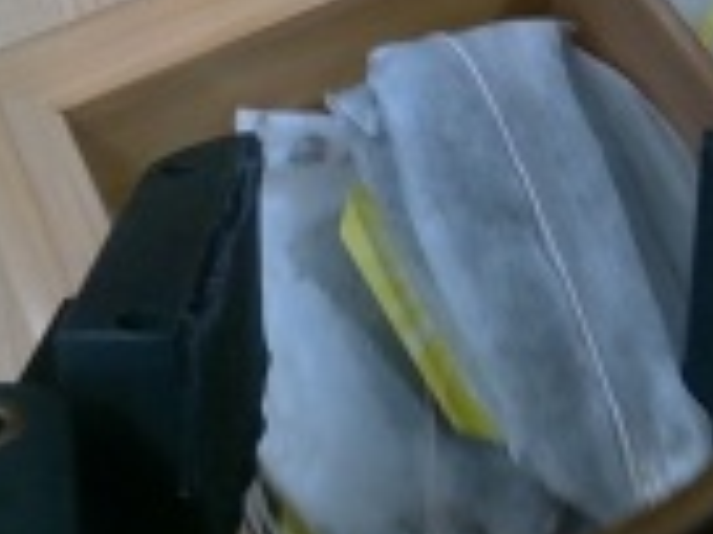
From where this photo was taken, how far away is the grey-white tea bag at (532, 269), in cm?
12.6 centimeters

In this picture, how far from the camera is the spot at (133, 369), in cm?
7.1 centimeters

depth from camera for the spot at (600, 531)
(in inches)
4.5 inches

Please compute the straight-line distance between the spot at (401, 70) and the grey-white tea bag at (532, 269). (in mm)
26 millimeters

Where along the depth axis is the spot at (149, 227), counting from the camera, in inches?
3.4 inches

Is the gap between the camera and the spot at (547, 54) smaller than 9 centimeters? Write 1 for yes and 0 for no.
0

